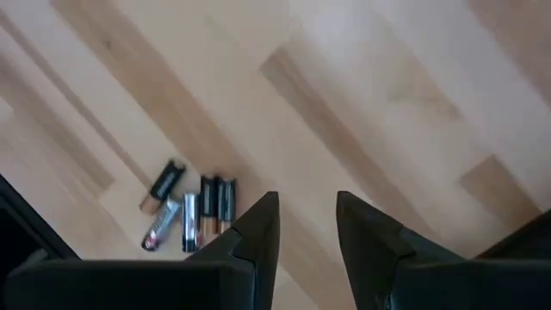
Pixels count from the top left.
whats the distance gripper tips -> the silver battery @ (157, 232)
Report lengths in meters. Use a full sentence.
The distance separating the silver battery @ (157, 232) from the fingertips is 0.16 m.
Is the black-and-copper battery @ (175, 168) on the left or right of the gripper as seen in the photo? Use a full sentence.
With the gripper as reference, the black-and-copper battery @ (175, 168) sits to the left.
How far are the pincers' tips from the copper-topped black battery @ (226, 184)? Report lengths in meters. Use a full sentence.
From the end effector fingertips to the copper-topped black battery @ (226, 184) it is 0.12 m.
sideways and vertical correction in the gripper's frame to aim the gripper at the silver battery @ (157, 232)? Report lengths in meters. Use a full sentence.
It's 0.11 m left and 0.08 m down in the gripper's frame.
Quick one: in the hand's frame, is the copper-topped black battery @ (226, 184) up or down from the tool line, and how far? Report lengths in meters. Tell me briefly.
The gripper should go 0.04 m down.
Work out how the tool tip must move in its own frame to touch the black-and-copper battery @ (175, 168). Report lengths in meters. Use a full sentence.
It's 0.09 m left, 0.03 m down and 0.10 m forward in the gripper's frame.
